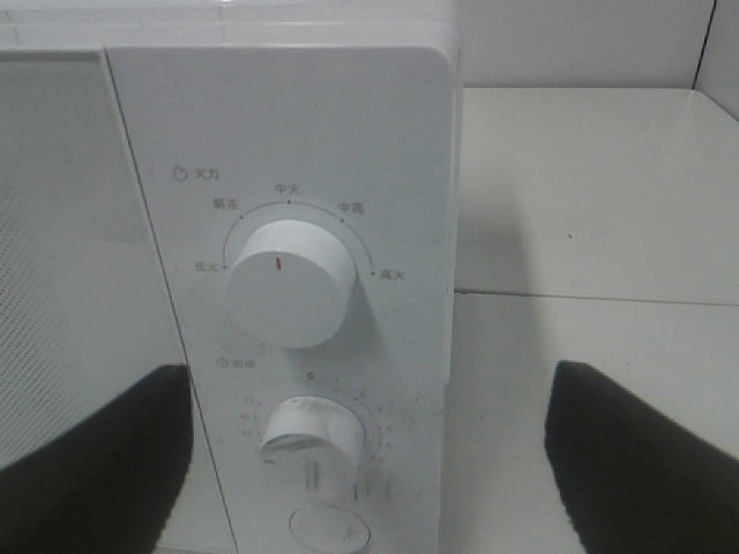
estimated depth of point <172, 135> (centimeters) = 16.6
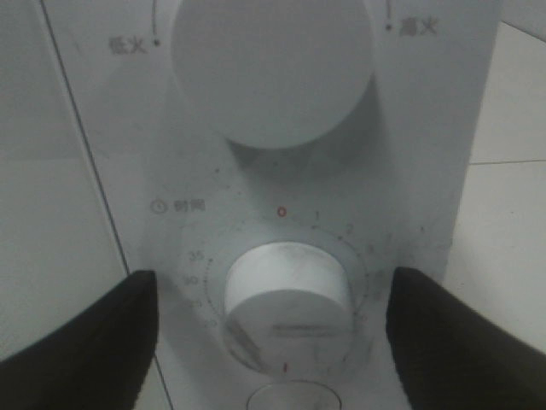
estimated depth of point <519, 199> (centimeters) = 35.2
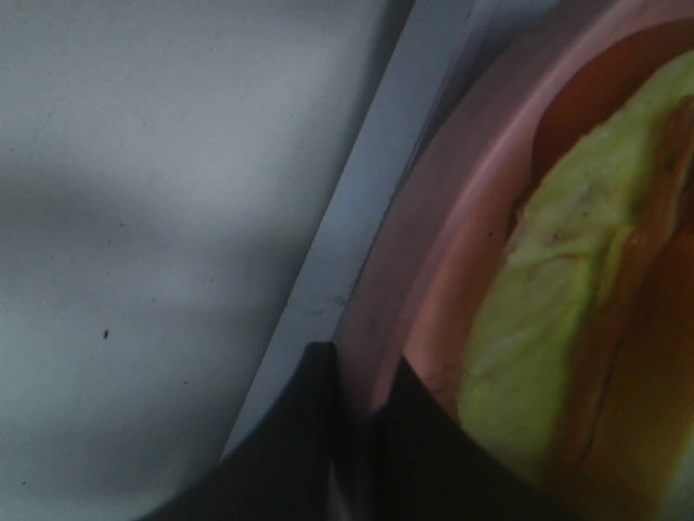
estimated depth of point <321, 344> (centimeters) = 11.3
